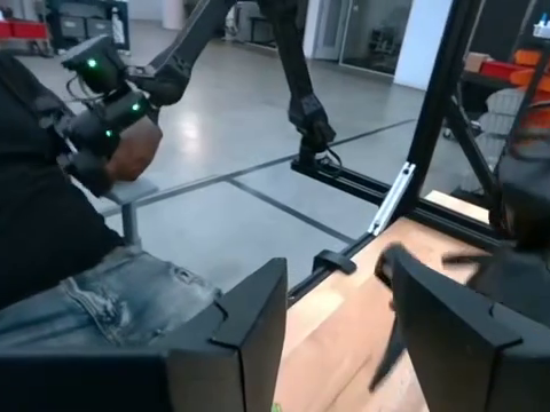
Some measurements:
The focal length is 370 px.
Q: How much distance separates the camera from the surface at x=320, y=333? A rough figure will do. Answer in a sentence.
A: The camera is 0.4 m from the surface at x=320, y=333.
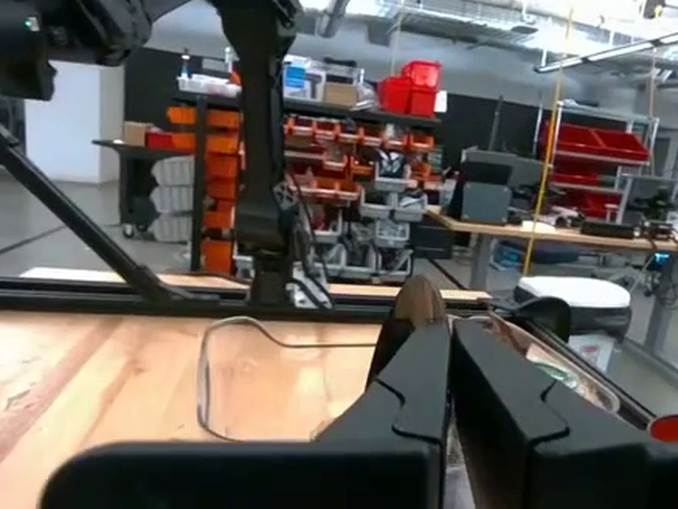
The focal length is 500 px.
Q: How much distance separates the camera from the surface at x=180, y=244? A rough figure will do. Answer in a sentence.
A: The camera is 3.0 m from the surface at x=180, y=244.
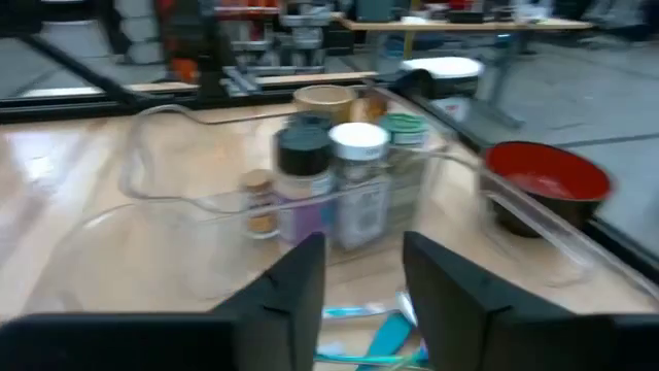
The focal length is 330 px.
Q: How much distance separates the camera from the surface at x=8, y=253? A rough figure will do. Answer in a sentence.
A: The camera is 0.3 m from the surface at x=8, y=253.
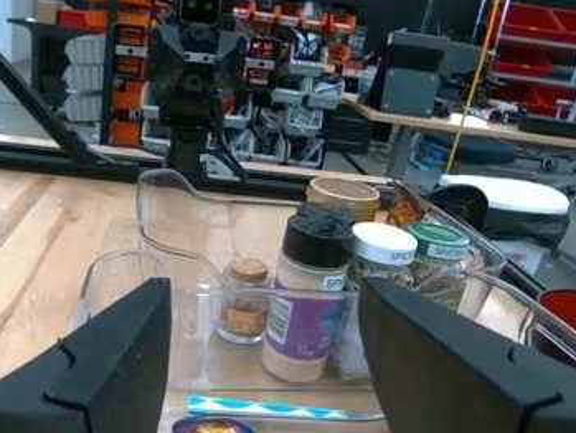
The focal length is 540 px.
Q: How much distance separates the camera from the surface at x=454, y=86? A rough figure will do. Answer in a sentence.
A: The camera is 2.6 m from the surface at x=454, y=86.
